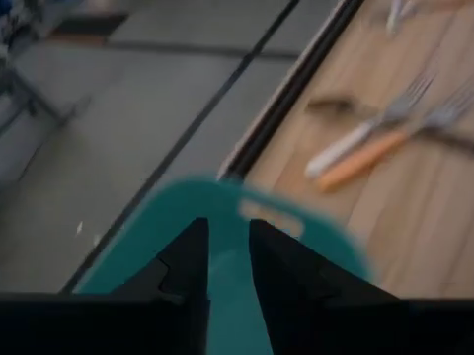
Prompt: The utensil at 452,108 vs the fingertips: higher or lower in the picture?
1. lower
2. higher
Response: 2. higher

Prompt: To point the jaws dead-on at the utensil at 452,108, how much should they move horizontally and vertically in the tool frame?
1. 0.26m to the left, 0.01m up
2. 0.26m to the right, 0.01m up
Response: 2. 0.26m to the right, 0.01m up

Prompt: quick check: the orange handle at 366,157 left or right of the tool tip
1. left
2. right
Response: 2. right

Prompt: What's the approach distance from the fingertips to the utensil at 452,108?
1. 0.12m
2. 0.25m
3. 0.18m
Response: 2. 0.25m

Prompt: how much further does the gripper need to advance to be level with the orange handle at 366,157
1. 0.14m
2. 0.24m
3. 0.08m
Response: 2. 0.24m

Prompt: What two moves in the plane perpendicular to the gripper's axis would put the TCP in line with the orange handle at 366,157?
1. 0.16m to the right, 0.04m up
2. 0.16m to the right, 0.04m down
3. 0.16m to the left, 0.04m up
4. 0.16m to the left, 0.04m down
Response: 2. 0.16m to the right, 0.04m down

